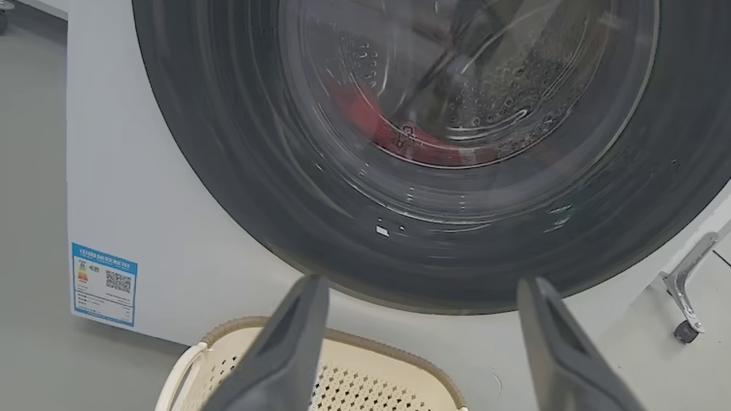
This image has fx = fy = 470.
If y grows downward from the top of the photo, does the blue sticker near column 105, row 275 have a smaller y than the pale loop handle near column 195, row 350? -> yes
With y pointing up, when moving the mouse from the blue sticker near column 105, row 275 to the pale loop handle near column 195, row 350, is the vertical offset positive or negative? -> negative
